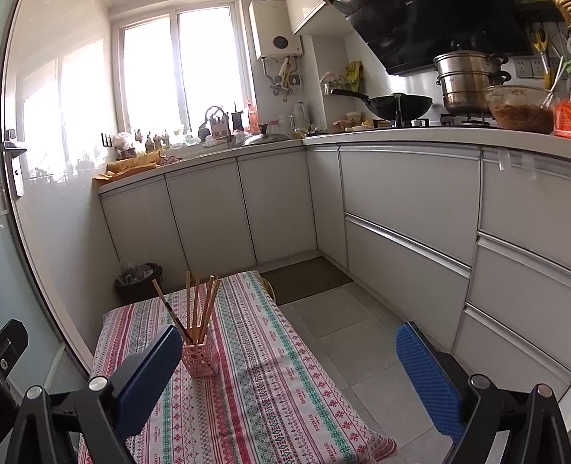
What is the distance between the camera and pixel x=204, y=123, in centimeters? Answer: About 182.9 centimeters.
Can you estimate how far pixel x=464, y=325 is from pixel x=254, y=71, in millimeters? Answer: About 2035 millimeters.
